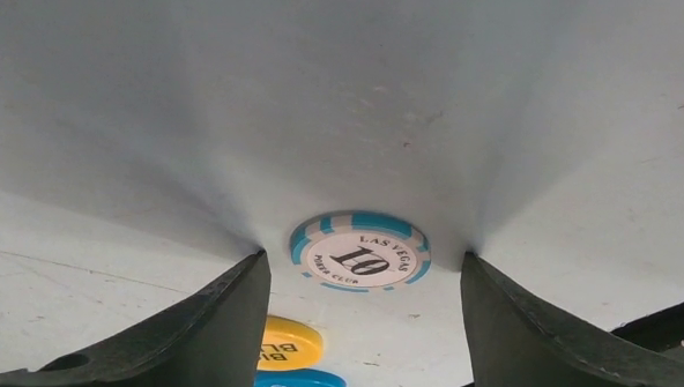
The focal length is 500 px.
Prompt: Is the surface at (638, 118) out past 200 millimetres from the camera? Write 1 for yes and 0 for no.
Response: 0

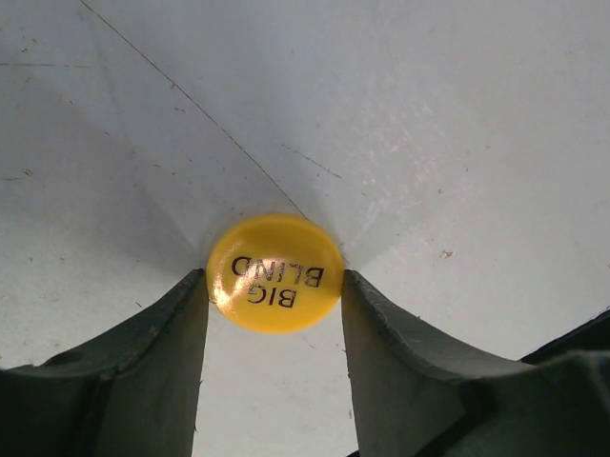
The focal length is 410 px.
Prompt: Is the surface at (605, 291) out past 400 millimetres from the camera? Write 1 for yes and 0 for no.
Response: 0

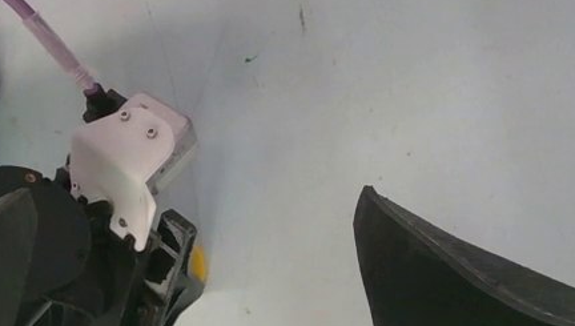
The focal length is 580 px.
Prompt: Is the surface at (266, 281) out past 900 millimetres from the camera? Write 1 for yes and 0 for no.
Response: 0

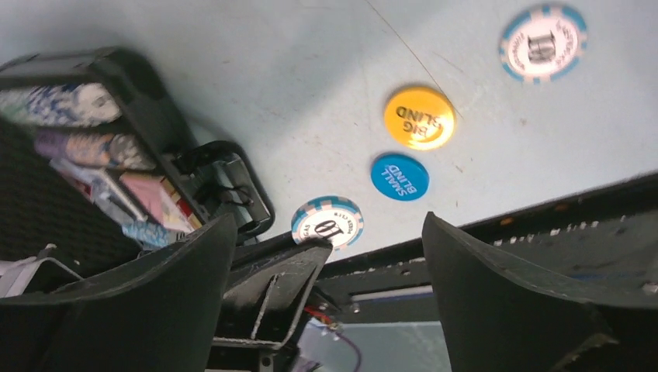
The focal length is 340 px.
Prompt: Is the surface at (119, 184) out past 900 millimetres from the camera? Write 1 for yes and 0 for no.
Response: 0

